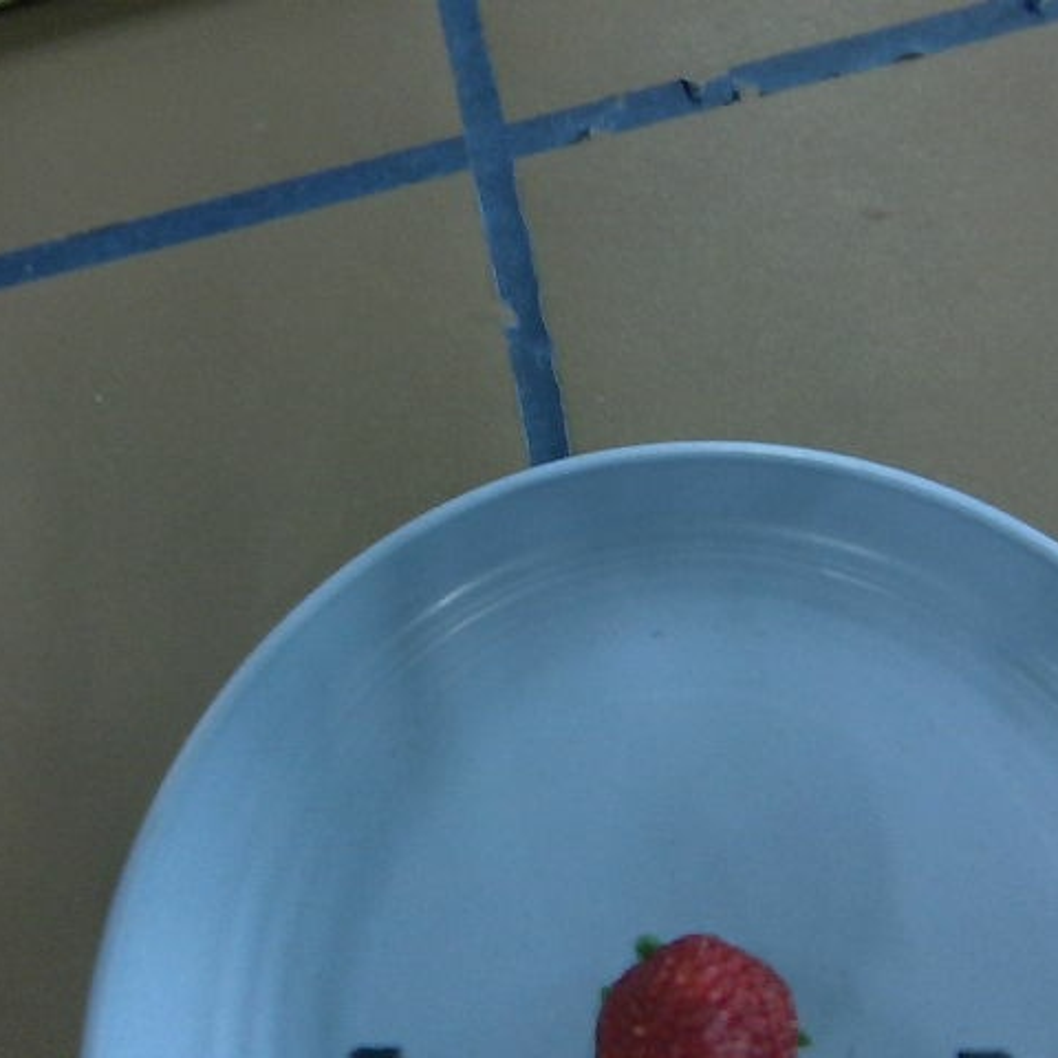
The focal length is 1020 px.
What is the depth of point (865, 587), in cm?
19.0
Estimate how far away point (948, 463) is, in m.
0.204
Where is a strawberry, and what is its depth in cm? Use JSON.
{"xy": [697, 997], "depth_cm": 16.2}
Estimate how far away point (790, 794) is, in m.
0.186
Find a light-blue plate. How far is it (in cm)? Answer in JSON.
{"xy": [779, 699], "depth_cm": 19.1}
